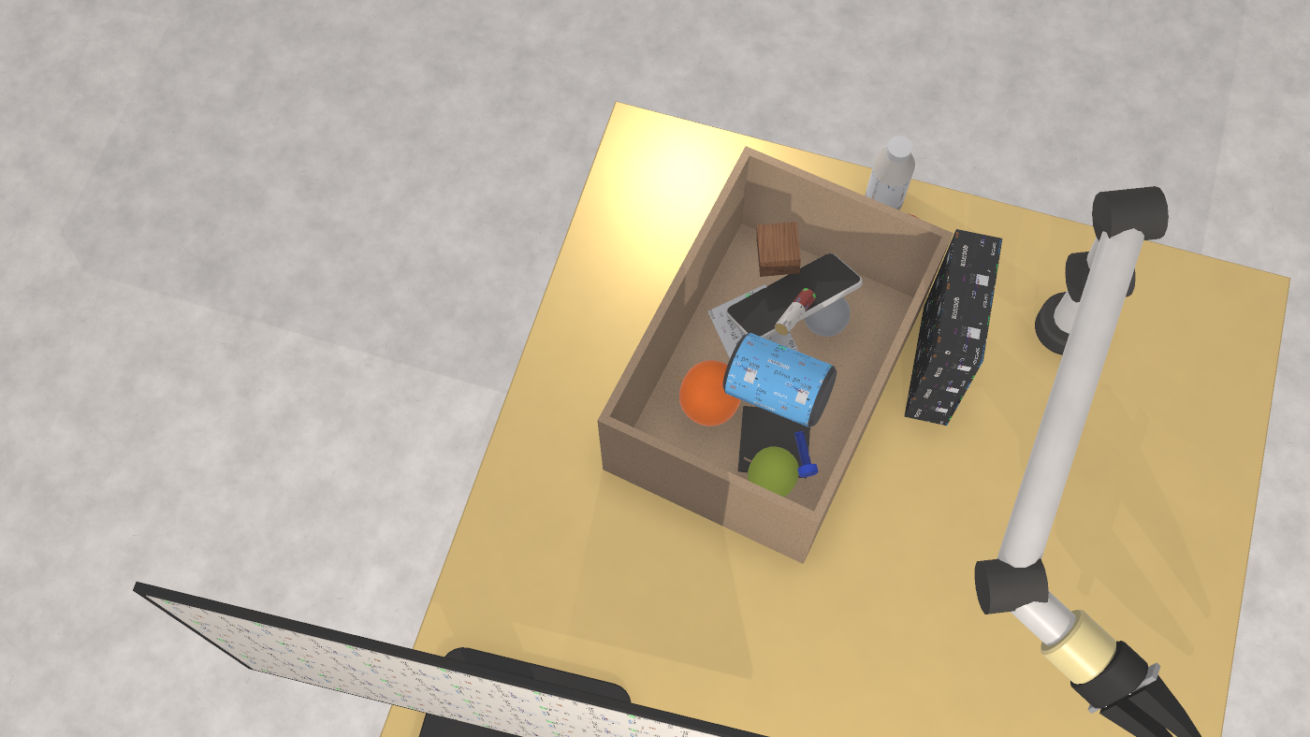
Q: Work out whether the spot at pixel (487, 723) or the phone seen at (785, 291) is the more distant one. Reply in plain English.
A: Of the spot at pixel (487, 723) and the phone seen at (785, 291), the camera is farther from the phone seen at (785, 291).
Q: Give me the range from the camera to the spot at pixel (428, 21). Measure in meters. Reply in plain English.
A: From the viewpoint of this photo, the spot at pixel (428, 21) is 2.86 m away.
Q: How much distance lies between the can seen at (779, 380) and the spot at pixel (924, 267), point to point in meters? Reply in plain English.
A: A straight line from the can seen at (779, 380) to the spot at pixel (924, 267) would be 0.26 m long.
Q: how far between the phone seen at (785, 291) and the bottle seen at (892, 173)
Measure in meters. Reply in plain English.
A: The bottle seen at (892, 173) lies at a distance from the phone seen at (785, 291) of about 0.21 m.
Q: From where this photo was taken, how far away is the bottle seen at (892, 173) in meters? Reply in plain English.
A: The z-distance from the camera to the bottle seen at (892, 173) is 1.71 m.
Q: What depth would a depth sensor at the camera report for the ball seen at (830, 319) in meters? Reply in plain English.
A: The ball seen at (830, 319) lies at roughly 1.69 m from the camera.
Q: Tell me how far into the scene the spot at pixel (183, 573) sits, measured from the camera. Measure in meters. Reply in plain English.
A: From the viewpoint of this photo, the spot at pixel (183, 573) is 2.43 m away.
